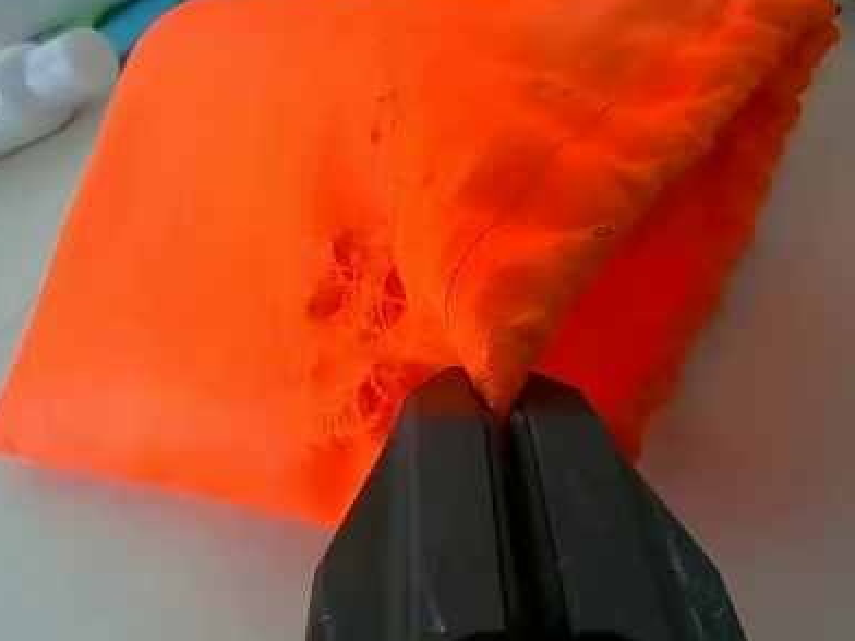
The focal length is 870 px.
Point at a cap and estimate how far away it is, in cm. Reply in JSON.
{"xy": [73, 68], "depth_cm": 35.4}
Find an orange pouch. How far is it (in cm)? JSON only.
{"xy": [350, 192], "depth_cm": 14.4}
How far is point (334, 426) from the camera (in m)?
0.13
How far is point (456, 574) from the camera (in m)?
0.06
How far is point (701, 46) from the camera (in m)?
0.13
